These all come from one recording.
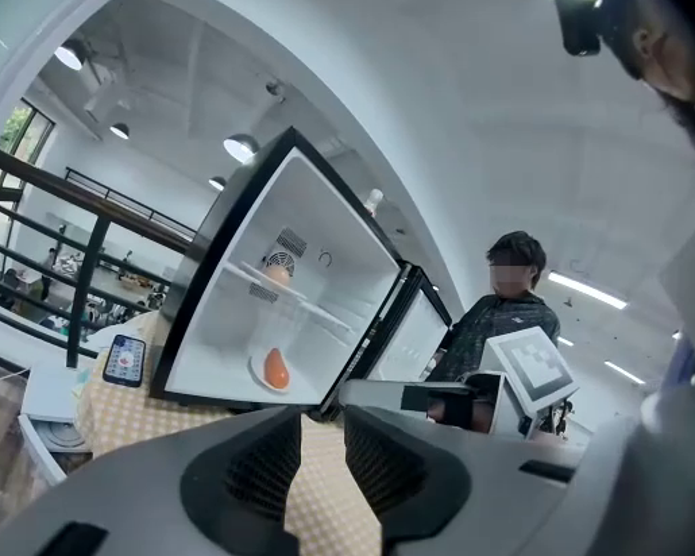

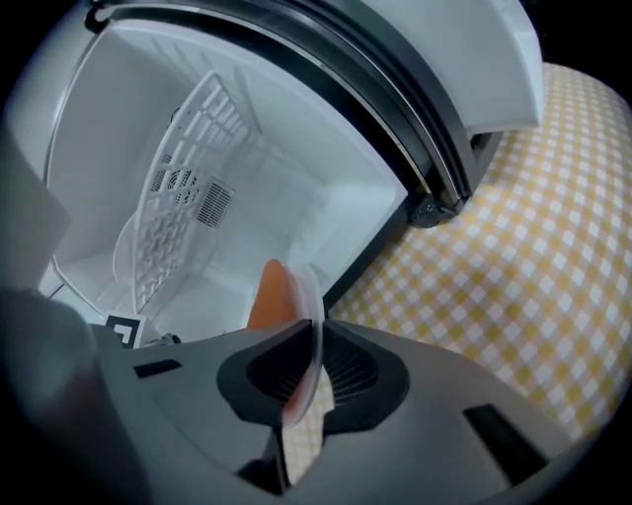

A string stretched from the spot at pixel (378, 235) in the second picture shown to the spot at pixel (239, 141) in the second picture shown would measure 29.0 centimeters.
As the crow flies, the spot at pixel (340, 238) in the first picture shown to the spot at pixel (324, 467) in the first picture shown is 52.4 centimeters.
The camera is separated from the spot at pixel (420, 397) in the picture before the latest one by 13.6 centimeters.
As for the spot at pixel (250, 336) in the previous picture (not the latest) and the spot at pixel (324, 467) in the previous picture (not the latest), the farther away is the spot at pixel (250, 336) in the previous picture (not the latest).
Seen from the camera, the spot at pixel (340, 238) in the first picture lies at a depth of 50.7 centimeters.
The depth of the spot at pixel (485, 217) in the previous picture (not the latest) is 278.5 centimeters.
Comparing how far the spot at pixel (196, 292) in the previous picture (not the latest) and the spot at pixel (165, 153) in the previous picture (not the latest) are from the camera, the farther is the spot at pixel (165, 153) in the previous picture (not the latest).
